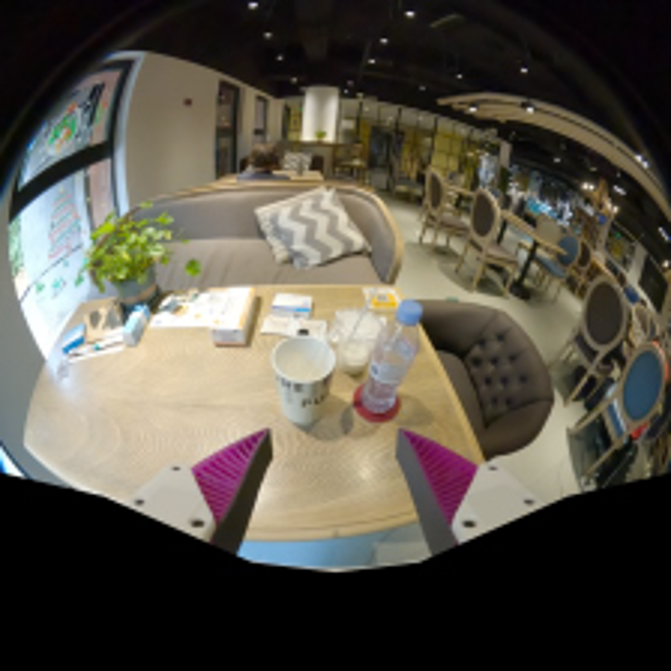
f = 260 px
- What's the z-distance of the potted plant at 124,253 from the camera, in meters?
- 0.447 meters
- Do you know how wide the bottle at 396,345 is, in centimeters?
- 5.0 centimeters
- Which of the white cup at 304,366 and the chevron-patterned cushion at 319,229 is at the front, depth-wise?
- The white cup
